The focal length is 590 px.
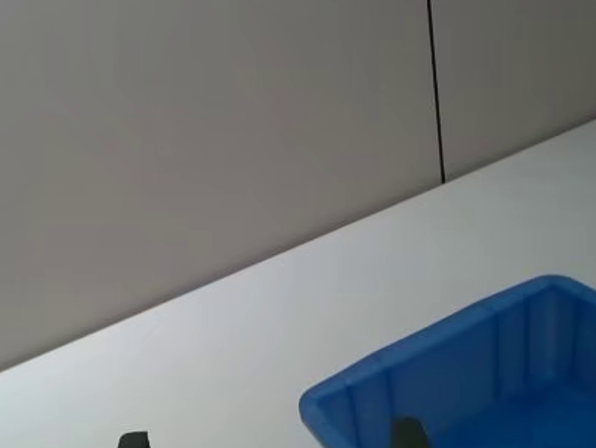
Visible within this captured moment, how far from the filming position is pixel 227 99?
505mm

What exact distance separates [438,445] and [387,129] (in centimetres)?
34.3

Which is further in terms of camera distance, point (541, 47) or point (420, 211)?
point (541, 47)

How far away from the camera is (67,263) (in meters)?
0.476

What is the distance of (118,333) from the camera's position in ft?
1.597

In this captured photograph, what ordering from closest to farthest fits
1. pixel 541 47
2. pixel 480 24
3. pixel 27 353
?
pixel 27 353 < pixel 480 24 < pixel 541 47

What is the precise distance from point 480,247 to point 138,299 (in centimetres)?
30.5

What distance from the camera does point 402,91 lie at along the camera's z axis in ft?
1.948

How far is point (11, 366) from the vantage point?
1.560ft

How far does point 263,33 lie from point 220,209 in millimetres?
157

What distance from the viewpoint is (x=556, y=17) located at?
65.8 cm

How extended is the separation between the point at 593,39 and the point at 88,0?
1.812 feet

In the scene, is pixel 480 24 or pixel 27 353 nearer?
pixel 27 353

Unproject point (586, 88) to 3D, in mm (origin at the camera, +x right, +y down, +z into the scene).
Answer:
(330, -155, 716)

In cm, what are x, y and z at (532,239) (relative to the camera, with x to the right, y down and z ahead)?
(20.0, 1.4, 52.6)

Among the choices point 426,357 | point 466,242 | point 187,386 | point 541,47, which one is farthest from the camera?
point 541,47

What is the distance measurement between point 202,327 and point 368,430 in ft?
0.674

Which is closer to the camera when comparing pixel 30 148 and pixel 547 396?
pixel 547 396

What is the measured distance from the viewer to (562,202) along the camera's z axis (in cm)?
57.3

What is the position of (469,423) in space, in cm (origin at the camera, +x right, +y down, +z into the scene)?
(9.9, 11.6, 34.8)

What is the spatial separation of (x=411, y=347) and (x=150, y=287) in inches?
11.22

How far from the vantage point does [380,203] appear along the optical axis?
0.625 meters

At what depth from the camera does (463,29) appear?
60.6cm
